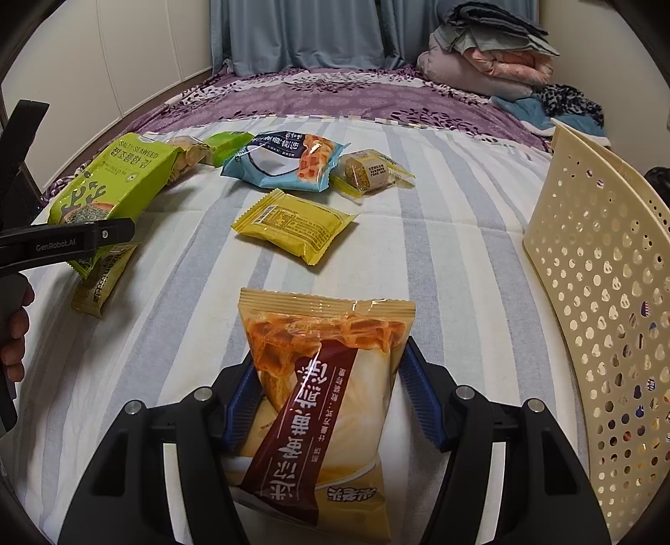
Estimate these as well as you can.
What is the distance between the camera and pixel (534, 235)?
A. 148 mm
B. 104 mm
A
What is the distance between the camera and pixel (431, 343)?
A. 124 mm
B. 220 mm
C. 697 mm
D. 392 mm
A
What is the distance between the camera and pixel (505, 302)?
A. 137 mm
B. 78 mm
A
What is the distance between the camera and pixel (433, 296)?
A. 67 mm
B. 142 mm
B
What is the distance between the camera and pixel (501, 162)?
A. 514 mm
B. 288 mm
B
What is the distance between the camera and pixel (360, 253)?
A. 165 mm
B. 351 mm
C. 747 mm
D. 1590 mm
A
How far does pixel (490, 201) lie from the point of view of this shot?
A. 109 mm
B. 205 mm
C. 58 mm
B
